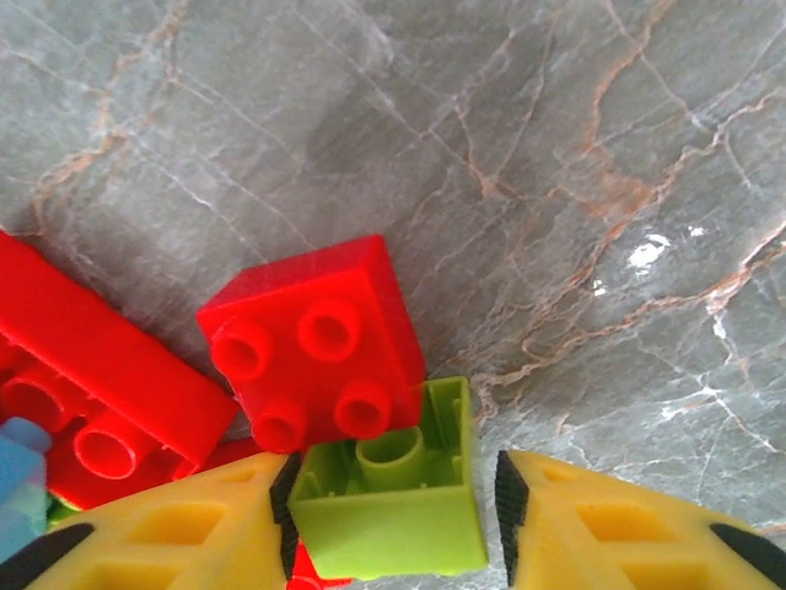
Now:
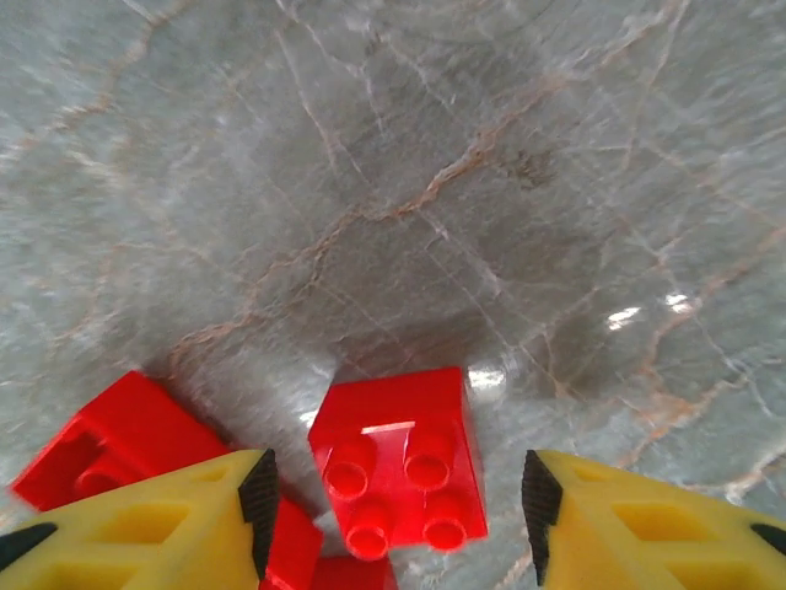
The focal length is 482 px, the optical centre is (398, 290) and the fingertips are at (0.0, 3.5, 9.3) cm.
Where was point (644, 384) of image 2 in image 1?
[589, 164]
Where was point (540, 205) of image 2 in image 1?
out of view
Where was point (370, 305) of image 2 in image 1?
[242, 100]
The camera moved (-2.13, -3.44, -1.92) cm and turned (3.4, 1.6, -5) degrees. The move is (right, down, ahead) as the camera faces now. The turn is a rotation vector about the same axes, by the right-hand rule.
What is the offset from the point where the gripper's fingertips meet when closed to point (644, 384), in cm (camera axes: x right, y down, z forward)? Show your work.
Match in image 1: (589, 164)
Lens distortion: small
Corrected for the turn = (589, 164) rotated by (-3.4, -1.6, 5) degrees = (580, 211)
Parallax in y = 211 - 384 = -173 px
Pixels from centre = 211 - 290 = -79 px
Depth = (focal length * move down - pixels from centre * move ahead) / parallax = (482 * (-3.44) - (-79) * (-1.92)) / (-173) = (-1658.08 - 151.68) / (-173) = -1809.76 / (-173) = 10.5 cm
Right of the camera = (x - centre x) * depth / focal length = (644 - 398) * 10.5 / 482 = 5.4 cm
Down from the camera = (y - centre y) * depth / focal length = (384 - 290) * 10.5 / 482 = 2.0 cm
From the fingertips = (right, down, depth) - fingertips = (5.4, 2.0, 10.5) - (0.0, 3.5, 9.3) = (5.4, -1.5, 1.2) cm
Would closing now pinch that exact spot? no
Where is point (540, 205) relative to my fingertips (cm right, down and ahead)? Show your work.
Match in image 1: out of view, so can't triangulate
Depth by eye: about 9.4 cm
Right of the camera = (x - centre x) * depth / focal length = (540 - 398) * 9.4 / 482 = 2.8 cm
Down from the camera = (y - centre y) * depth / focal length = (205 - 290) * 9.4 / 482 = -1.7 cm
From the fingertips = (right, down, depth) - fingertips = (2.8, -1.7, 9.4) - (0.0, 3.5, 9.3) = (2.8, -5.2, 0.1) cm
Would closing now pinch that exact spot? no
